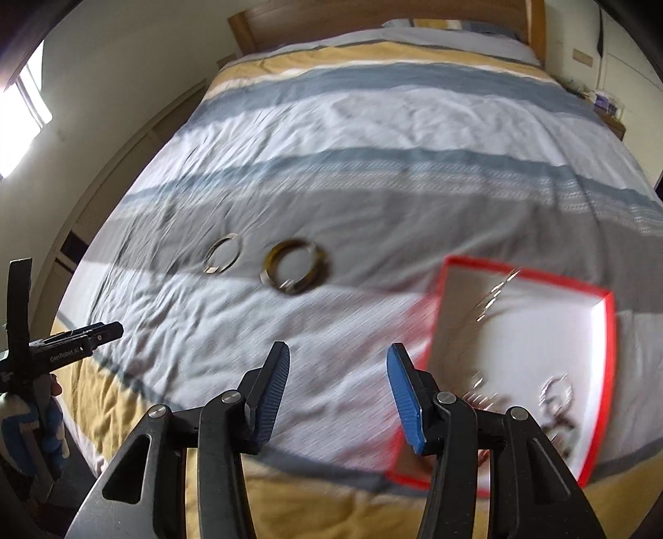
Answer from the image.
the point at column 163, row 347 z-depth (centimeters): 29.5
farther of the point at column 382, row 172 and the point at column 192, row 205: point at column 192, row 205
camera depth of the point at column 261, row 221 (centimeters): 35.7
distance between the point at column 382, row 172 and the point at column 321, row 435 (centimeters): 34.8
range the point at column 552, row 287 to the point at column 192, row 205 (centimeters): 59.0
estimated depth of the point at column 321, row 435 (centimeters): 20.9
